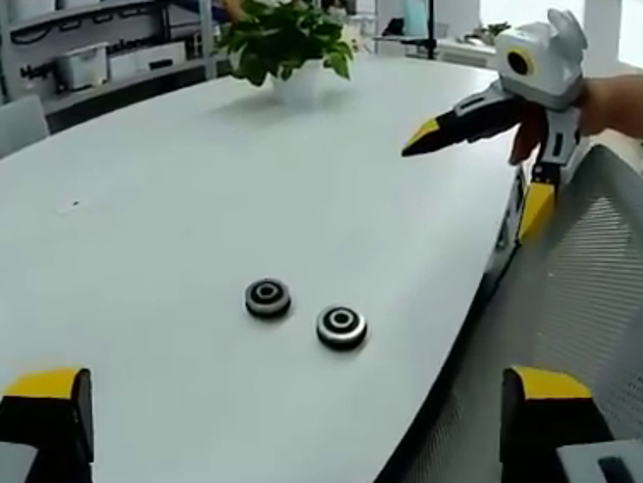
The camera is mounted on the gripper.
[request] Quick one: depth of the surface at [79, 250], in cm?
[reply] ~41.4 cm
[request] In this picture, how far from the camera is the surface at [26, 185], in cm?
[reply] ~58.2 cm
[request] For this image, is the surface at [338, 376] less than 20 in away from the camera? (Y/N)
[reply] Y
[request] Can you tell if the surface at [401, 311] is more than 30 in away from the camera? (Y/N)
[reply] N
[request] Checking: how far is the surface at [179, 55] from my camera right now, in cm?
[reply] ~237.1 cm
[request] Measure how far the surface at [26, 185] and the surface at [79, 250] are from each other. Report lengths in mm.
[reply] ~373 mm
